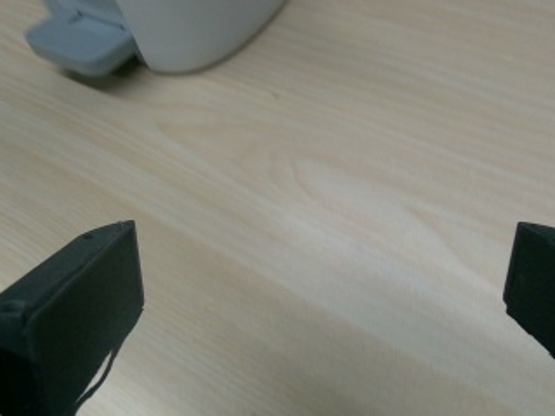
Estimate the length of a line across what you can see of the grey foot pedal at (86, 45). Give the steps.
True size ≈ 6.9 cm
Edges: (31, 29), (131, 58)
Size in pixels = √((131 − 31)² + (58 − 29)²) = 104 px
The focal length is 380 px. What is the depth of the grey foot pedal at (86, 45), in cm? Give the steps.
Distance = focal length × true size ÷ size in pixels = 380 × 6.9 ÷ 104 = 25.2 cm
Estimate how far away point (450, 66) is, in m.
0.260
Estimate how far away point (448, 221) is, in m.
0.197
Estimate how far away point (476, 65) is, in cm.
26.0
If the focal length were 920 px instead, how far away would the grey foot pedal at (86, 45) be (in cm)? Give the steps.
Distance = focal length × true size ÷ size in pixels = 920 × 6.9 ÷ 104 = 61.0 cm
